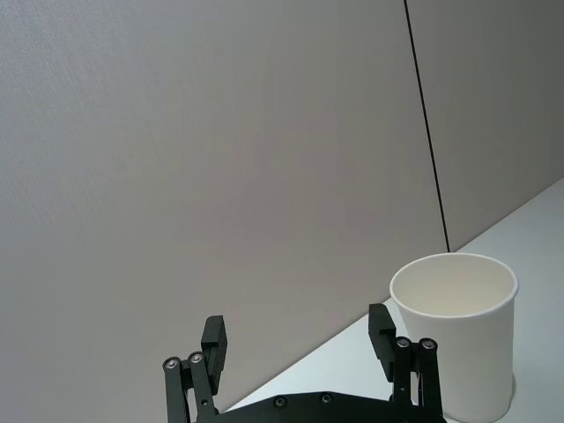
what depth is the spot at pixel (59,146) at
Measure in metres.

From where the picture was taken, the spot at pixel (59,146) is about 0.260m away.

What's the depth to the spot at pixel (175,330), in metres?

The spot at pixel (175,330) has a depth from the camera of 0.322m.

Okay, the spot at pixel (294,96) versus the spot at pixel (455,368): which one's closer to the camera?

Comparing the spot at pixel (294,96) and the spot at pixel (455,368), the smaller distance from the camera belongs to the spot at pixel (455,368).

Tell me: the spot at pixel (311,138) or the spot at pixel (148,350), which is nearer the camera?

The spot at pixel (311,138) and the spot at pixel (148,350) differ in depth, and the closer of them is the spot at pixel (148,350).

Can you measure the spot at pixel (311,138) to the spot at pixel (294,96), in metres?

The vector from the spot at pixel (311,138) to the spot at pixel (294,96) has a length of 0.047m.

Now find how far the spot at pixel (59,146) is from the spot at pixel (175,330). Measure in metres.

The distance from the spot at pixel (175,330) to the spot at pixel (59,146) is 0.186m.

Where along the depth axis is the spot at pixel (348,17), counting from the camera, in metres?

Looking through the camera, the spot at pixel (348,17) is about 0.369m away.

